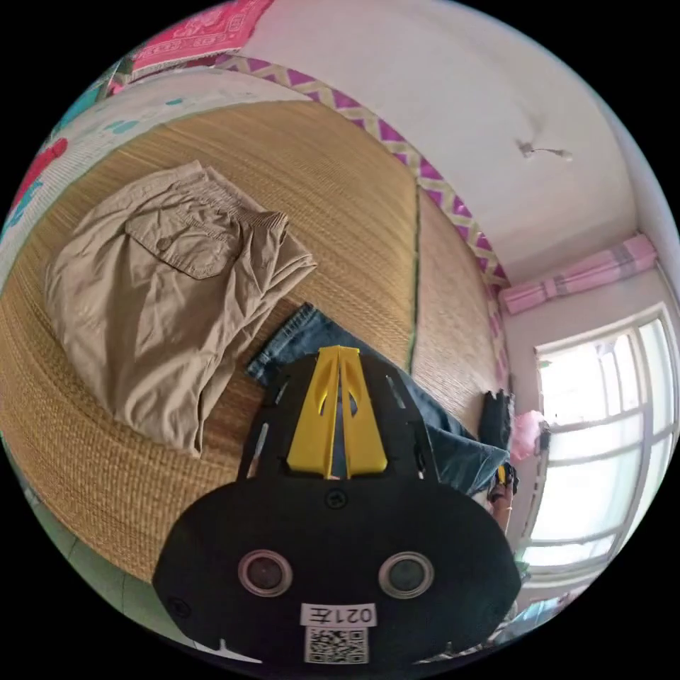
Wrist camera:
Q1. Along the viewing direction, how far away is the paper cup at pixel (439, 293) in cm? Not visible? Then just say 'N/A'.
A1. N/A

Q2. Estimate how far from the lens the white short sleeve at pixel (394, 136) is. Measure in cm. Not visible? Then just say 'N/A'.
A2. N/A

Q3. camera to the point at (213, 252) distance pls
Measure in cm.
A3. approximately 33.5 cm

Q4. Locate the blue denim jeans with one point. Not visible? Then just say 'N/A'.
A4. (301, 340)

